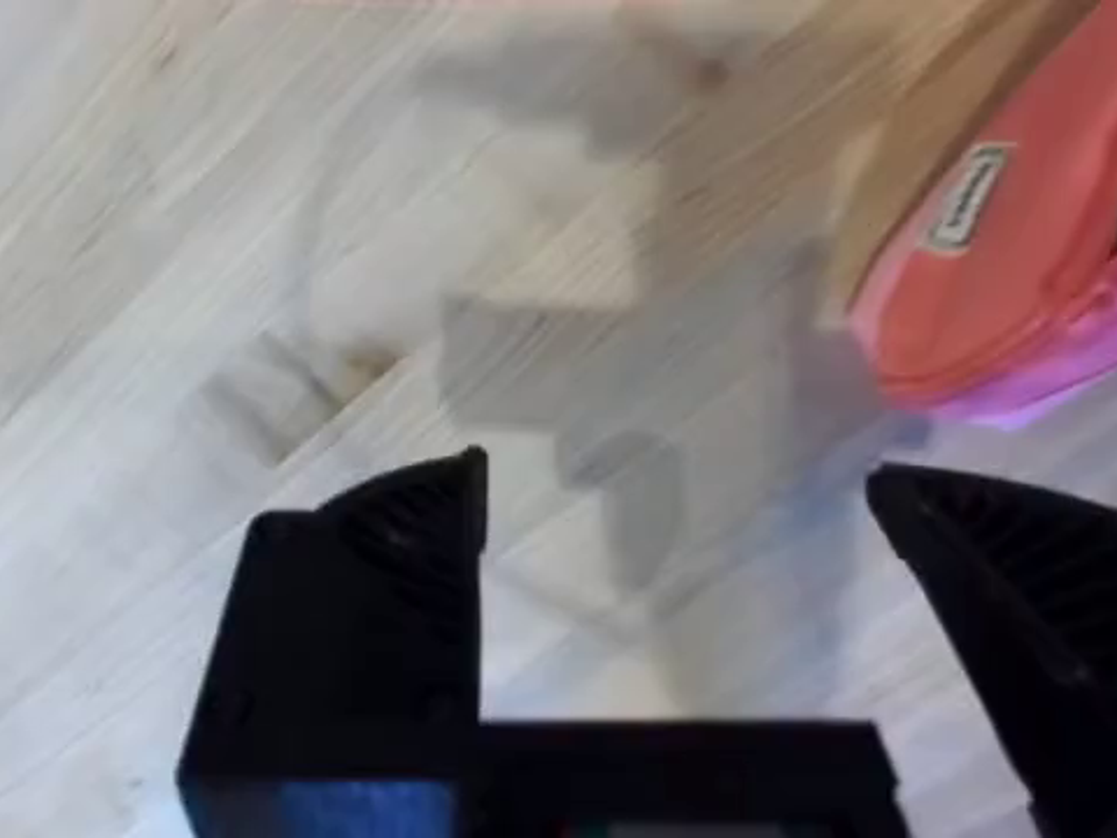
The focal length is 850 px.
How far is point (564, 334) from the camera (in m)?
0.34
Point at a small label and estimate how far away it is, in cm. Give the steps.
Position in the image: (952, 231)
Opposite edges: (942, 252), (993, 145)
Size in pixels = sqrt((993 - 942)^2 + (252 - 145)^2) = 119 px
Real size ≈ 3.8 cm
Depth = focal length * real size / size in pixels = 850 * 3.8 / 119 = 27.1 cm
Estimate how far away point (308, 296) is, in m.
0.35
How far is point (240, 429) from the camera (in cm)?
36.4
